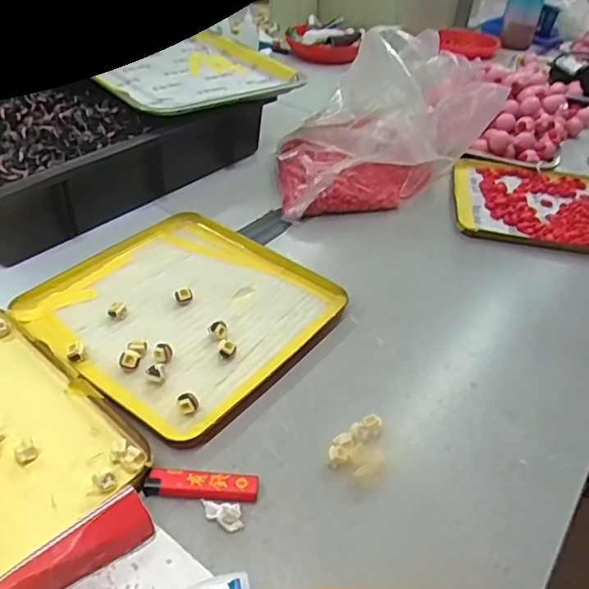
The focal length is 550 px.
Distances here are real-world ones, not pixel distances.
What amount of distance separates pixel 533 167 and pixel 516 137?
0.055m

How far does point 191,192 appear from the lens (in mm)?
717

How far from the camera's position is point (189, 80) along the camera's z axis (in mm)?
754

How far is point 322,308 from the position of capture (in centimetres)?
54.4

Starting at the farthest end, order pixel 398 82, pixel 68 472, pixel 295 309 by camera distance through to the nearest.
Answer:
pixel 398 82, pixel 295 309, pixel 68 472

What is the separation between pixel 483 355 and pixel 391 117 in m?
0.313

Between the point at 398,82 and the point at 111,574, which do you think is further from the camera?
the point at 398,82

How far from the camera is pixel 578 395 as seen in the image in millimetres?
488

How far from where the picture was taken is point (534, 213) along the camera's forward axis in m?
0.707

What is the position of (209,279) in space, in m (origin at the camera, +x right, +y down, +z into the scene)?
(-0.087, -0.016, 0.566)

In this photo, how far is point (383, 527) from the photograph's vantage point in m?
0.380

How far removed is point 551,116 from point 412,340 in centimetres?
51.8

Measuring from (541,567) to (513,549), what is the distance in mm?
19

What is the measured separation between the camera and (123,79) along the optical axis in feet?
2.441

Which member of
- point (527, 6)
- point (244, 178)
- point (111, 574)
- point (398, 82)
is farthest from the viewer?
point (527, 6)

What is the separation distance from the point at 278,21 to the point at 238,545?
3.802 feet

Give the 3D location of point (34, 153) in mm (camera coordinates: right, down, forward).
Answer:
(-293, -159, 622)

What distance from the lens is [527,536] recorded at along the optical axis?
377mm

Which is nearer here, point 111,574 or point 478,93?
point 111,574

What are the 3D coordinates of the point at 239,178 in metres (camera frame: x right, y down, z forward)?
(-0.076, -0.159, 0.755)

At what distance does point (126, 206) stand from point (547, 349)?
477 millimetres

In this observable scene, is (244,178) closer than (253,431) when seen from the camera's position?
No

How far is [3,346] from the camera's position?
47.8cm
